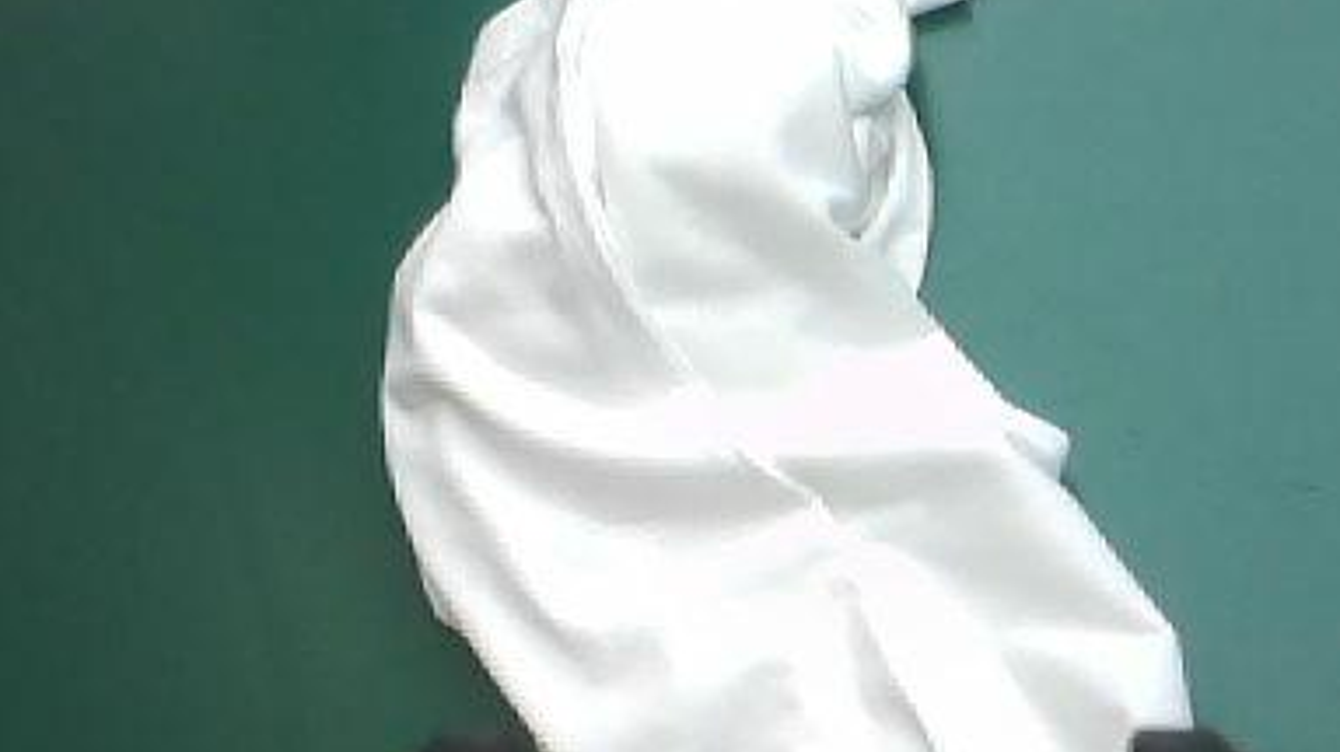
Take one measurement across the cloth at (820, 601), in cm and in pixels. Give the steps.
Actual span: about 16.3 cm
Edges: (505, 689), (1088, 528)
Apparent span = sqrt((1088 - 505)^2 + (689 - 528)^2) = 605 px
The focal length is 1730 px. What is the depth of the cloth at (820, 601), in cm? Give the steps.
Depth = focal length * actual span / apparent span = 1730 * 16.3 / 605 = 46.6 cm
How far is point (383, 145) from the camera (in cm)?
59.2
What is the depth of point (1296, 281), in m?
0.483
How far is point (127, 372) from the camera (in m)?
0.574
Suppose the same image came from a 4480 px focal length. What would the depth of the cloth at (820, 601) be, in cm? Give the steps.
Depth = focal length * actual span / apparent span = 4480 * 16.3 / 605 = 120.7 cm
